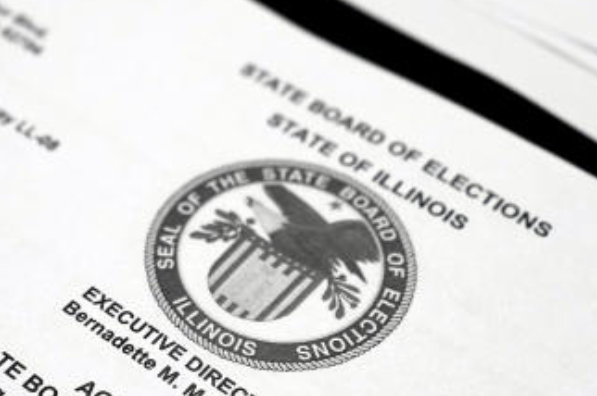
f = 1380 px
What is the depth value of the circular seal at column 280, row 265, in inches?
5.8

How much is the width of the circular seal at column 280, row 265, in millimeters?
29

